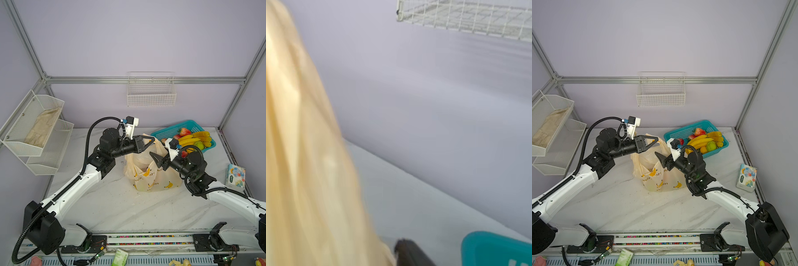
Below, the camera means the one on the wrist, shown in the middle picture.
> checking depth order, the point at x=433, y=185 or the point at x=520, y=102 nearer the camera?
The point at x=520, y=102
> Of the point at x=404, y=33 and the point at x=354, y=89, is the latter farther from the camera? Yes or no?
Yes
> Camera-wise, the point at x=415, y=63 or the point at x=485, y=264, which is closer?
The point at x=485, y=264
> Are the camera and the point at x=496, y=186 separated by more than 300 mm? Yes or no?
Yes
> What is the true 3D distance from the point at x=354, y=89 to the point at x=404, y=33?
169 mm
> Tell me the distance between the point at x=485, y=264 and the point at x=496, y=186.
200 mm
